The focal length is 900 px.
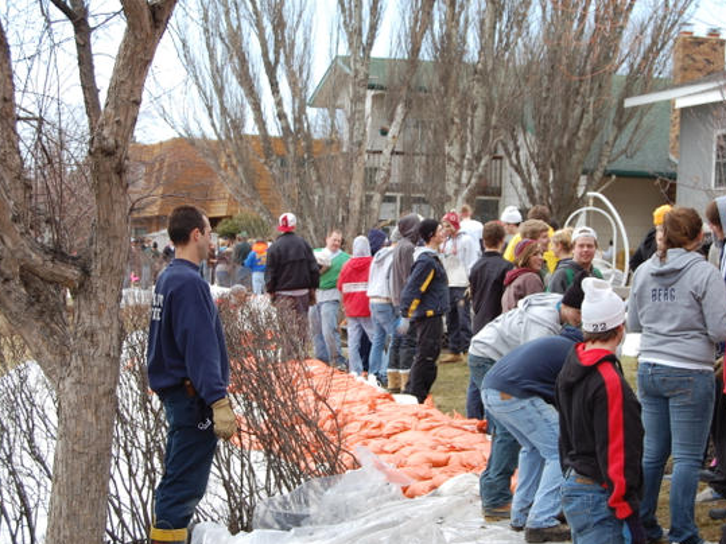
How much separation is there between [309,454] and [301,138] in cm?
1723

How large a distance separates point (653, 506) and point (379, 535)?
1.49 m

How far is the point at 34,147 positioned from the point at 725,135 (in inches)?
572

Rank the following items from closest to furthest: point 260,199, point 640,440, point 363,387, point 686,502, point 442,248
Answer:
point 640,440 < point 686,502 < point 363,387 < point 442,248 < point 260,199

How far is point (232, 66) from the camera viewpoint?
22.0m

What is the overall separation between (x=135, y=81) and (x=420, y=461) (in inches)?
137

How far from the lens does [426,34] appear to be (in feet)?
71.9

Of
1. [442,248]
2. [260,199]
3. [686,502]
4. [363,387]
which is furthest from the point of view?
[260,199]

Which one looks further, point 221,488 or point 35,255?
point 221,488

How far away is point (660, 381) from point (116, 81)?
3043mm

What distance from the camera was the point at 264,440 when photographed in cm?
569

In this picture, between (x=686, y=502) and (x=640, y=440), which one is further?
(x=686, y=502)

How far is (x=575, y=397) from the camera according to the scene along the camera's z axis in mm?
3776

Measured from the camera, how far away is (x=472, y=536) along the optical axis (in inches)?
201

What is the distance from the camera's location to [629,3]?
25.8ft

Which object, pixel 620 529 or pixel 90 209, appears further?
pixel 90 209

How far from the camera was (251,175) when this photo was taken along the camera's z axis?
23.5 m

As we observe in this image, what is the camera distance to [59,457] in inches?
168

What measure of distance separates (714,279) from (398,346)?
5.21m

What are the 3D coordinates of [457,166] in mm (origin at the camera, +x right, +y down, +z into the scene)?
(2370, -2660, 22569)

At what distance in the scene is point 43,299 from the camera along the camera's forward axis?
14.2ft

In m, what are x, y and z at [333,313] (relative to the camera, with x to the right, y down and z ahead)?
(-0.39, 0.53, 11.67)

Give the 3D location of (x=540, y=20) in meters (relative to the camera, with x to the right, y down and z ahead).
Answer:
(4.26, -6.03, 21.52)
